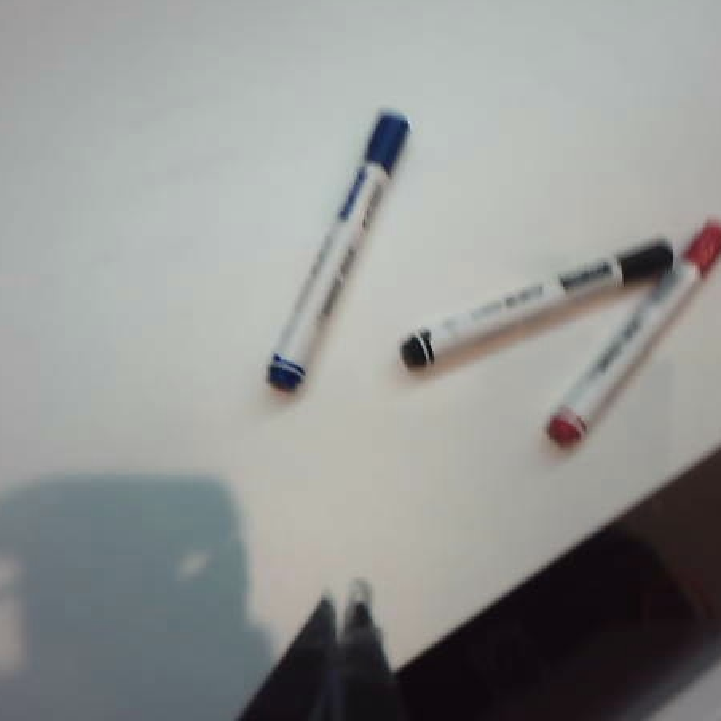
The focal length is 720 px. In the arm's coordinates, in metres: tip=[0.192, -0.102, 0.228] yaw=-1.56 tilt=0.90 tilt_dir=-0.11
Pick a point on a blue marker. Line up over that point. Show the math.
Blue marker: at (338, 251)
Where the gripper would land: (304, 631)
Offset right in the image ≈ 0.003 m
Offset up in the image ≈ 0.156 m
Image right, in the arm's axes = (cos(yaw), sin(yaw)) = (cos(-1.56), sin(-1.56)) = (0.011, -1.000)
Image up, in the arm's axes = (-sin(yaw), cos(yaw)) = (1.000, 0.011)
Move = offset right × image right + offset up × image up = 0.003 × (0.011, -1.000) + 0.156 × (1.000, 0.011) = (0.156, -0.001) m
Target = tip + move = (0.192, -0.102) + (0.156, -0.001) = (0.348, -0.103) m
Distance to move = √(0.156² + (-0.001)²) = 0.156 m
Already lined up (within 0.02 m)? 0.156 ≥ 0.02, so no
